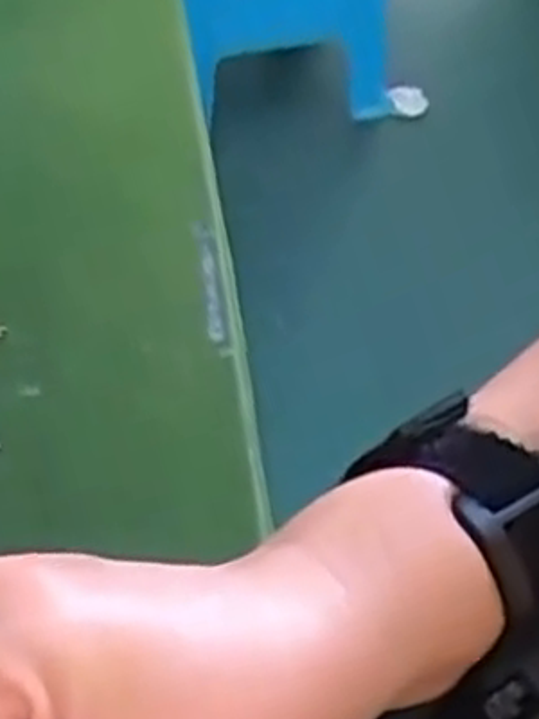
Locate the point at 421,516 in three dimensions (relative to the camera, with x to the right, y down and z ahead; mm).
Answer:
(32, 33, 255)

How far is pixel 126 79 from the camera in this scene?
1189 mm

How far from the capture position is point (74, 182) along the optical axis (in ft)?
4.123

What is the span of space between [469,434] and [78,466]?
0.144 m

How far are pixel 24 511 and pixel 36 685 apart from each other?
168mm

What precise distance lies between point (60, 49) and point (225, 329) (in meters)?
0.738

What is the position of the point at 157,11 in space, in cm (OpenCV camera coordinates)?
(-10.3, -31.1, 116.5)

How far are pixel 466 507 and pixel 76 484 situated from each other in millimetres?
149

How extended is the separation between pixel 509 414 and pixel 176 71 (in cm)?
100.6

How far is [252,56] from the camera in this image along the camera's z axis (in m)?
2.000

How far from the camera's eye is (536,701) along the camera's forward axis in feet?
0.871

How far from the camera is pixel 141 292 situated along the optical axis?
1.408 metres

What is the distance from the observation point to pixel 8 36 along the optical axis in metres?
1.033

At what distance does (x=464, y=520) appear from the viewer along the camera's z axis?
10.11 inches

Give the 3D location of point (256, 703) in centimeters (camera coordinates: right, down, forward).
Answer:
(-0.2, 6.1, 21.3)

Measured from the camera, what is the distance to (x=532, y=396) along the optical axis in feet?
0.957

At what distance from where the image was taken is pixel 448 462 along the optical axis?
26.7 centimetres
